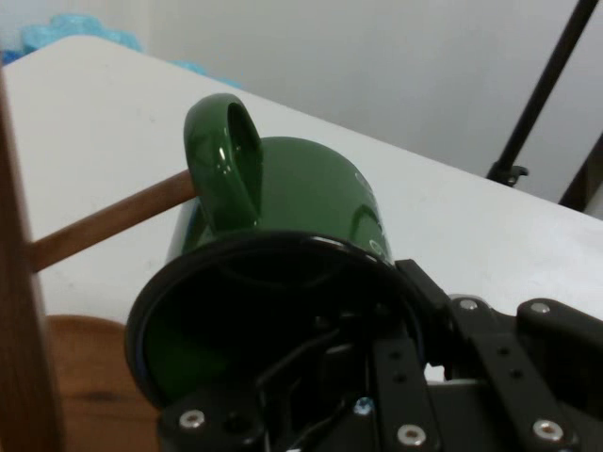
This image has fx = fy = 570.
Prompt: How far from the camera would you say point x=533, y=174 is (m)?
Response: Maybe 0.974m.

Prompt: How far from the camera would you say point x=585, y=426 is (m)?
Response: Maybe 0.102m.

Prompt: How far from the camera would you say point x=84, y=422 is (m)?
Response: Maybe 0.294m.

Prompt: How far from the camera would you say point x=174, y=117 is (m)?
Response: Maybe 0.525m.

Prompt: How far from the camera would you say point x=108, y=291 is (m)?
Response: Maybe 0.364m.

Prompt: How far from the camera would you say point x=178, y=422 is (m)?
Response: Maybe 0.109m.

